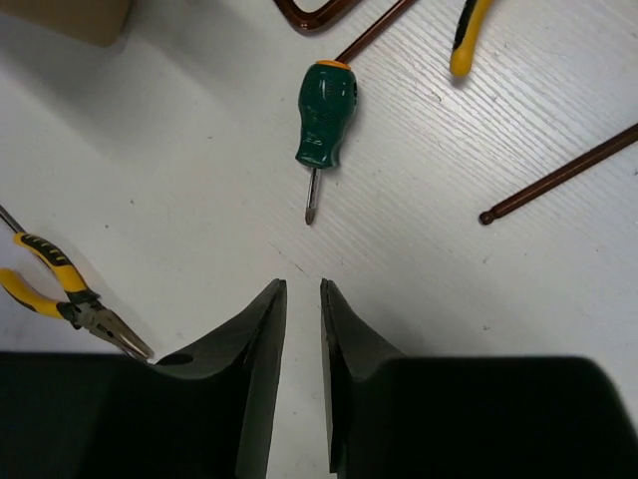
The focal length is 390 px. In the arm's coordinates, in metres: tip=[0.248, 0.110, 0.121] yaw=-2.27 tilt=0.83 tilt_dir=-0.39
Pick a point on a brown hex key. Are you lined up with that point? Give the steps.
Brown hex key: at (608, 149)
Where the gripper would land, going straight down: (364, 254)
Offset right in the image ≈ 0.129 m
Offset up in the image ≈ 0.063 m
Image right, in the arm's axes = (cos(yaw), sin(yaw)) = (cos(-2.27), sin(-2.27)) = (-0.644, -0.765)
Image up, in the arm's axes = (-sin(yaw), cos(yaw)) = (0.765, -0.644)
Move = offset right · image right + offset up · image up = 0.129 · (-0.644, -0.765) + 0.063 · (0.765, -0.644) = (-0.035, -0.139) m
Target = tip + move = (0.248, 0.110) + (-0.035, -0.139) = (0.213, -0.029) m
Length of the move = √((-0.035)² + (-0.139)²) = 0.143 m
Lined up (within 0.02 m)? 0.143 ≥ 0.02, so no
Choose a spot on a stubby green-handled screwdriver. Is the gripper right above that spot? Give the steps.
Stubby green-handled screwdriver: at (329, 87)
Where the gripper would land, going straight down: (364, 254)
Offset right in the image ≈ -0.016 m
Offset up in the image ≈ 0.098 m
Image right, in the arm's axes = (cos(yaw), sin(yaw)) = (cos(-2.27), sin(-2.27)) = (-0.644, -0.765)
Image up, in the arm's axes = (-sin(yaw), cos(yaw)) = (0.765, -0.644)
Move = offset right · image right + offset up · image up = -0.016 · (-0.644, -0.765) + 0.098 · (0.765, -0.644) = (0.085, -0.051) m
Target = tip + move = (0.248, 0.110) + (0.085, -0.051) = (0.333, 0.059) m
Length of the move = √(0.085² + (-0.051)²) = 0.099 m
Lined up (within 0.02 m)? 0.099 ≥ 0.02, so no
